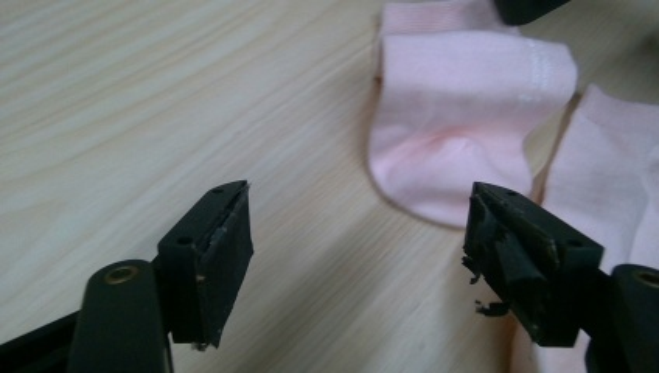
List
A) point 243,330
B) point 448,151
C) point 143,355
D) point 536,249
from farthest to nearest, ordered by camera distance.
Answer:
point 448,151
point 243,330
point 536,249
point 143,355

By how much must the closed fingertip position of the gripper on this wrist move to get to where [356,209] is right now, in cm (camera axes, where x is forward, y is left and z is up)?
(2.7, -0.1, -0.3)

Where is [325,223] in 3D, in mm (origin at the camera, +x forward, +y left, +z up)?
(135, 1, -15)

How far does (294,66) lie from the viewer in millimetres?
159

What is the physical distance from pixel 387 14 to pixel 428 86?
8.1 cm

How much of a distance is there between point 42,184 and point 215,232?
0.300ft

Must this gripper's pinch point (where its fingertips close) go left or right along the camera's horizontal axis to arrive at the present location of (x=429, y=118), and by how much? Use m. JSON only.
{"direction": "right", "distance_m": 0.030}

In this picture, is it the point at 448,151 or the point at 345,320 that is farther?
the point at 448,151

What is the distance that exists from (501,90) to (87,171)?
0.16m

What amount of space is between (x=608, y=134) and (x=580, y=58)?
0.05 meters

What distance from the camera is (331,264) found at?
12.9 centimetres

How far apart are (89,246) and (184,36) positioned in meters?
0.10

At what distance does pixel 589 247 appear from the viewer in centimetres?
6.3

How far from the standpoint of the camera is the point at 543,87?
0.429ft

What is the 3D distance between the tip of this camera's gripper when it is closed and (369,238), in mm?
28

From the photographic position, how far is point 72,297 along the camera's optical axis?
110mm

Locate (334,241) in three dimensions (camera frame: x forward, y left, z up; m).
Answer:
(0.133, -0.003, -0.022)

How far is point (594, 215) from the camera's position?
0.16 metres

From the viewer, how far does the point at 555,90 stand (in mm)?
132

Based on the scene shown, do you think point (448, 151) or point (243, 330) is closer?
point (243, 330)

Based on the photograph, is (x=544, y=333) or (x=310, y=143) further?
(x=310, y=143)

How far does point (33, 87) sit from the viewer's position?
132 mm

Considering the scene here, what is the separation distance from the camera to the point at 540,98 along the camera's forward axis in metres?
0.13

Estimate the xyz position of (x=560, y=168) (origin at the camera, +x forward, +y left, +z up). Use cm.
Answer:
(16.6, -11.5, 0.9)

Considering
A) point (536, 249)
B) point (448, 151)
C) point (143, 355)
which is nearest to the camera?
point (143, 355)

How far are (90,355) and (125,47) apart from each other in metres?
0.14

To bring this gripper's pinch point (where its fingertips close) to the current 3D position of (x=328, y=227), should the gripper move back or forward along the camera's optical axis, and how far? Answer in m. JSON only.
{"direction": "forward", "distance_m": 0.022}
